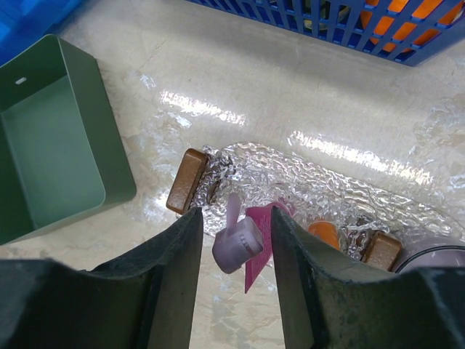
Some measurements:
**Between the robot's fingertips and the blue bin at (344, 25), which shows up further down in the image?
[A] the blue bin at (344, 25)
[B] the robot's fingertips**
B

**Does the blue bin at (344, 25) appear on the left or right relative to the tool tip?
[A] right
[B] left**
A

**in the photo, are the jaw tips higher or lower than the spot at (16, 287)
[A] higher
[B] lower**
A

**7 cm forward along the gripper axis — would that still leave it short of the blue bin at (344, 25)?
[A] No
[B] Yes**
B

